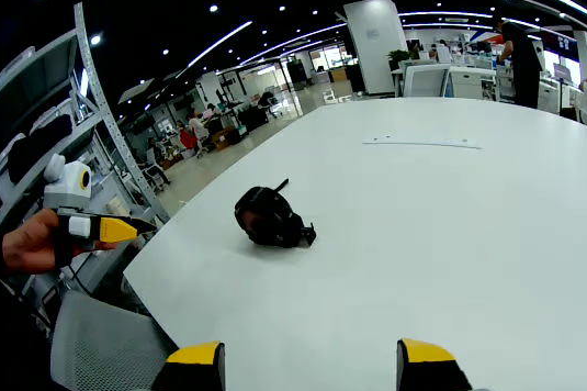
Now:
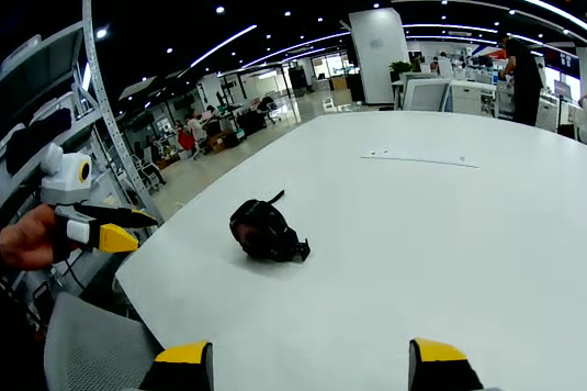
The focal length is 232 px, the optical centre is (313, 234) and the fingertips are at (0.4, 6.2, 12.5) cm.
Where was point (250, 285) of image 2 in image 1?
[257, 275]
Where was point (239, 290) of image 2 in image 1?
[246, 281]
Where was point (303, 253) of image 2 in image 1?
[309, 237]
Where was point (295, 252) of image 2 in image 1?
[301, 237]
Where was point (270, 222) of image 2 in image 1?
[275, 208]
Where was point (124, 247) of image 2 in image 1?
[124, 236]
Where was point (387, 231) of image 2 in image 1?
[392, 214]
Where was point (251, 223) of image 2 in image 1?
[256, 210]
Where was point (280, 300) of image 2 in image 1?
[286, 290]
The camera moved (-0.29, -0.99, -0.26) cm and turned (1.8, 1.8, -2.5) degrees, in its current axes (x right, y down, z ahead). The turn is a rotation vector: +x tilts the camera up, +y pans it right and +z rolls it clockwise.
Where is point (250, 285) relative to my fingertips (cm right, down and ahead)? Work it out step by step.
In image 1: (257, 275)
Lens distortion: small
Corrected for the turn = (257, 275) rotated by (-1.8, -1.8, 2.5) degrees = (247, 280)
Parallax in y = 280 - 285 = -5 px, too small to triangulate
Estimated depth ≈ 31.3 cm
Right of the camera ≈ -8.8 cm
Down from the camera ≈ 7.2 cm
From the fingertips = (right, down, depth) - fingertips = (-8.8, 7.2, 31.3) - (0.4, 6.2, 12.5) = (-9.2, 1.0, 18.8) cm
Would the fingertips close on that exact spot? no
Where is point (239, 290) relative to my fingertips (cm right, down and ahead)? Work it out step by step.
In image 1: (246, 281)
Lens distortion: small
Corrected for the turn = (246, 281) rotated by (-1.8, -1.8, 2.5) degrees = (235, 286)
Parallax in x = 235 - 239 = -4 px, too small to triangulate
Estimated depth ≈ 30.9 cm
Right of the camera ≈ -10.4 cm
Down from the camera ≈ 8.0 cm
From the fingertips = (right, down, depth) - fingertips = (-10.4, 8.0, 30.9) - (0.4, 6.2, 12.5) = (-10.8, 1.8, 18.4) cm
Would the fingertips close on that exact spot? no
